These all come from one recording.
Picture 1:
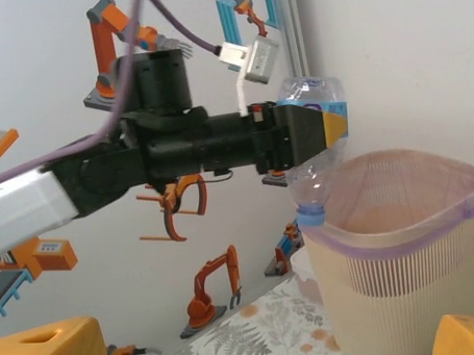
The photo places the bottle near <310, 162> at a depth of 40.8 cm.
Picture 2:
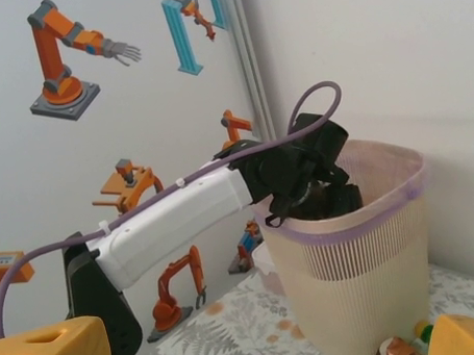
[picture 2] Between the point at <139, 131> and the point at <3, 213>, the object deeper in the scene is the point at <139, 131>.
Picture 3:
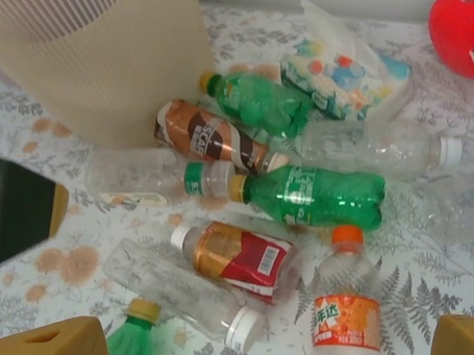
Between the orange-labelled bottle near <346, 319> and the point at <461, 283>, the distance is 13.5 cm.
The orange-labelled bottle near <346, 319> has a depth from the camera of 32.9 cm.
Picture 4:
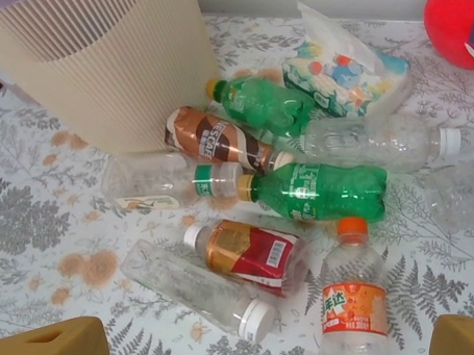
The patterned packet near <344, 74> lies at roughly 48.0 cm from the camera.
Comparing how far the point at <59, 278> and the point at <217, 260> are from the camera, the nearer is the point at <217, 260>.
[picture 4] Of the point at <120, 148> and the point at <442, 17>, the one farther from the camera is the point at <120, 148>.
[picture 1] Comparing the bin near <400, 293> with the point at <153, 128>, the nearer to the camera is the point at <153, 128>.
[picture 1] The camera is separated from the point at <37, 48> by 68.0 cm.
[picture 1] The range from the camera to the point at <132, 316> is 84.8 cm.
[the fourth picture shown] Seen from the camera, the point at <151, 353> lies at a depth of 43.3 cm.
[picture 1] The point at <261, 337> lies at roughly 79.4 cm from the camera.
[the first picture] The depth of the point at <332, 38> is 91.1 cm.
